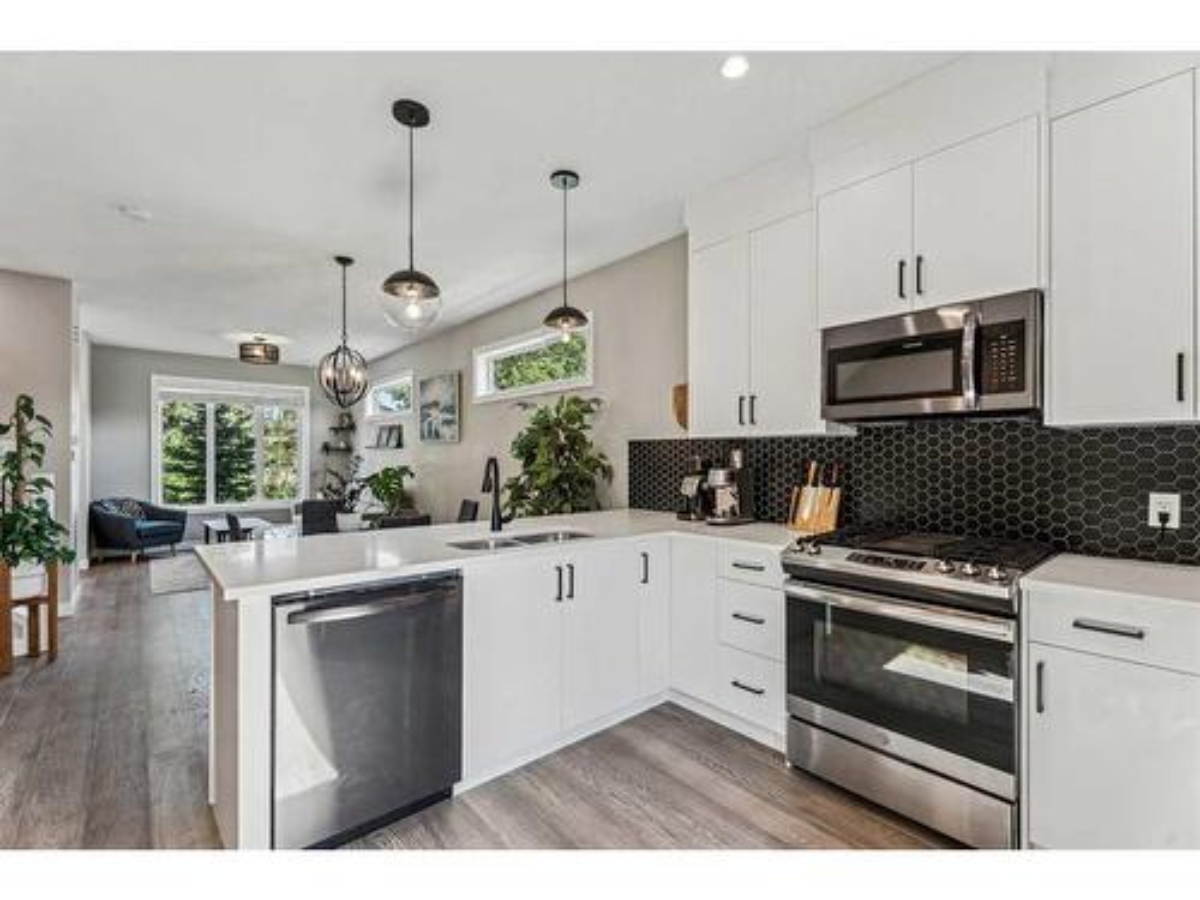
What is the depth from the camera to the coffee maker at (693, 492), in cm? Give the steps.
Opposite edges: (696, 455), (692, 520)
Actual span across the view ≈ 35.7 cm
Span in the image = √((696 − 692)² + (520 − 455)²) = 65 px
Focal length ≈ 580 px
Depth = focal length × actual span ÷ span in the image = 580 × 35.7 ÷ 65 = 318.6 cm
